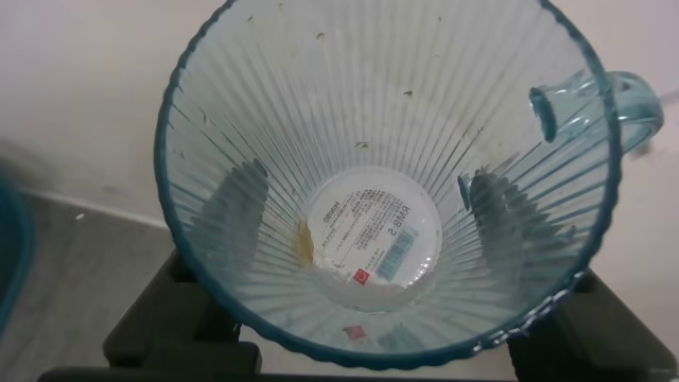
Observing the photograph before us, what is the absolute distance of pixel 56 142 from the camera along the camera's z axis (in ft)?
0.92

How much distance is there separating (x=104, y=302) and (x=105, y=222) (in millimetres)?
72

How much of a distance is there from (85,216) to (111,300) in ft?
0.26

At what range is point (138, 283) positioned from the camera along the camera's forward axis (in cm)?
31.0

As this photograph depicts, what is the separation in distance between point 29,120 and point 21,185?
0.07 metres

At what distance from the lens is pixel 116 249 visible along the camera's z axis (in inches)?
12.18

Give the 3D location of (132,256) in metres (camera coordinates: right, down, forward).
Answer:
(-0.189, 0.057, 0.316)

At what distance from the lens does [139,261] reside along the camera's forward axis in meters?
0.32

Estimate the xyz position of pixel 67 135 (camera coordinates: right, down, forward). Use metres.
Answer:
(-0.221, -0.049, 0.279)

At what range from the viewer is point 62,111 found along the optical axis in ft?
0.89

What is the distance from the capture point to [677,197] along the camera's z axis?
0.30 metres

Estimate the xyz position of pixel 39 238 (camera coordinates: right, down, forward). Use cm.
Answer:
(-24.1, 3.5, 27.7)

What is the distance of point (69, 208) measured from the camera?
0.30 metres

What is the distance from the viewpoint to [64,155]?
0.29 metres

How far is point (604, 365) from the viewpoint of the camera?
0.06 m
